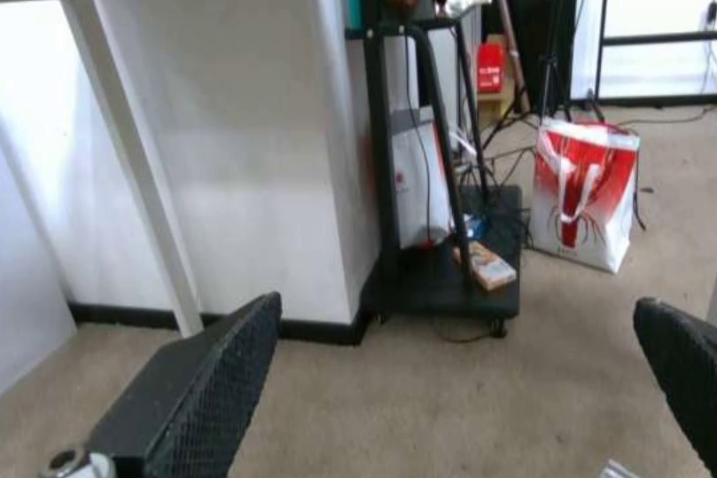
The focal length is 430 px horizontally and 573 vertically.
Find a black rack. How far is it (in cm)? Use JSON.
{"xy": [413, 280], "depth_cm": 115.9}
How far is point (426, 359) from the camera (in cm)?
104.5
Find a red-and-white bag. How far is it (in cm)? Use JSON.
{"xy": [584, 183], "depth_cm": 120.6}
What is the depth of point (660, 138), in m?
2.135
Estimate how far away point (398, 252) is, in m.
1.117
